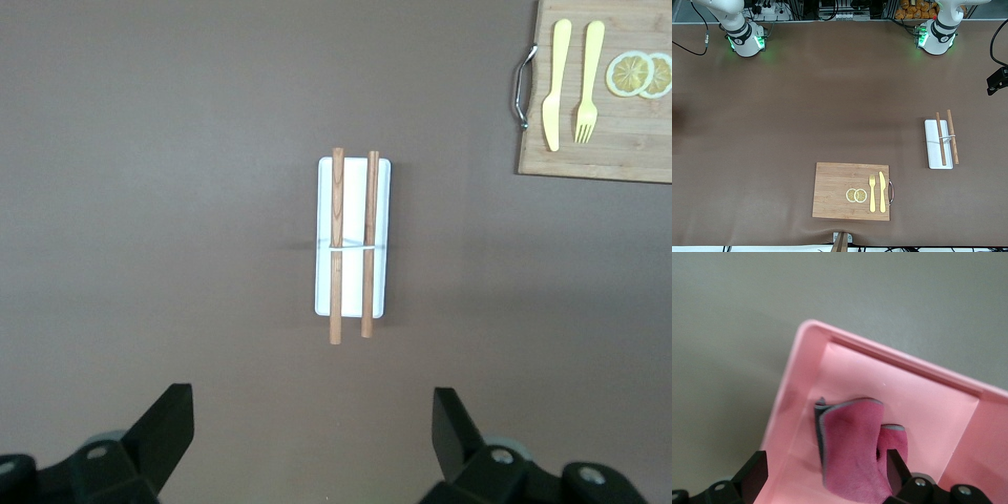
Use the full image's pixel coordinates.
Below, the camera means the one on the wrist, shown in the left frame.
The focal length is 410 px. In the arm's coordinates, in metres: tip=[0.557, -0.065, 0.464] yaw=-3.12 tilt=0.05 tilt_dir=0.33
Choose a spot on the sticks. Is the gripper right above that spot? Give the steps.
Sticks: pixel (336, 242)
Spot straight below the gripper: (346, 273)
Offset right in the image ~ -0.010 m
Offset up in the image ~ 0.044 m
Image right, in the arm's axes = (cos(yaw), sin(yaw)) = (cos(-3.12), sin(-3.12)) = (-1.000, -0.022)
Image up, in the arm's axes = (-sin(yaw), cos(yaw)) = (0.022, -1.000)
Move = offset right * image right + offset up * image up = -0.010 * (-1.000, -0.022) + 0.044 * (0.022, -1.000) = (0.011, -0.044) m
New position = tip + move = (0.557, -0.065) + (0.011, -0.044) = (0.568, -0.109) m
Length of the move = sqrt(0.011**2 + (-0.044)**2) = 0.045 m
Lined up (within 0.02 m)? 0.045 >= 0.02, so no
